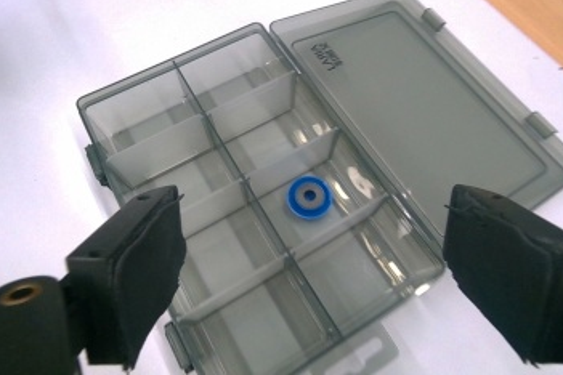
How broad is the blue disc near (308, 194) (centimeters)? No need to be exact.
3
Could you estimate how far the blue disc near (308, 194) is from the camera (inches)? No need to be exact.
9
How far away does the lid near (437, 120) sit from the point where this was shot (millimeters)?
255
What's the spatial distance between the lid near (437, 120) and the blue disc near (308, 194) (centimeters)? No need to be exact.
11
